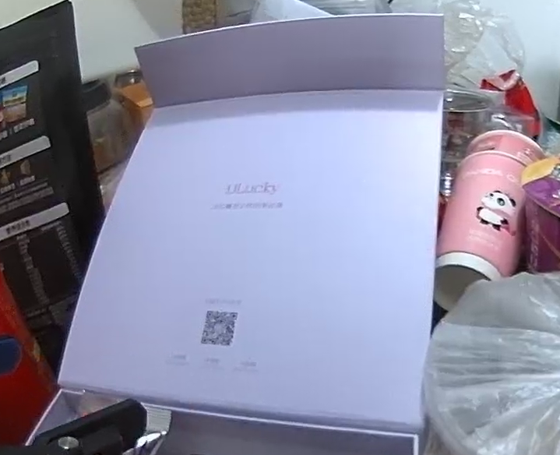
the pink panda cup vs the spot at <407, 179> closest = spot at <407, 179>
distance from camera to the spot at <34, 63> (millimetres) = 289
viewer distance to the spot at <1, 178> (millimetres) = 305
